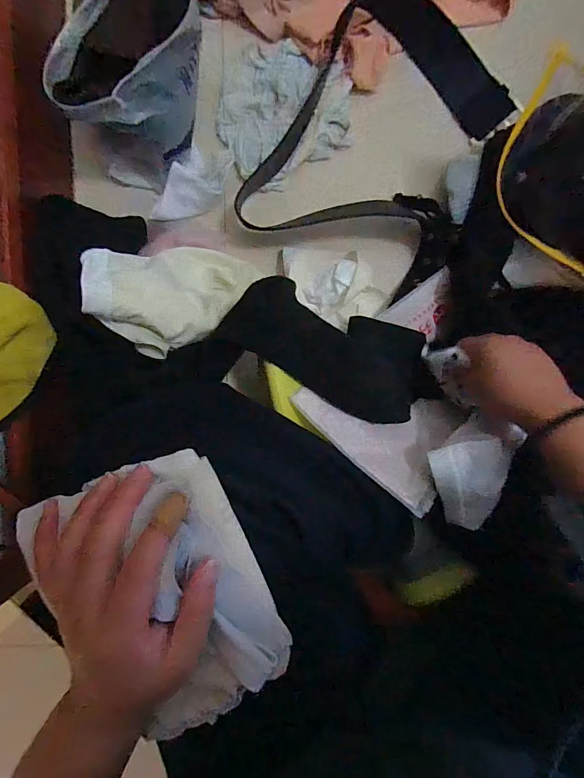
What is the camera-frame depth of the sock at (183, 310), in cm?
42.1
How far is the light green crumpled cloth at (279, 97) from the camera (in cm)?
44.6
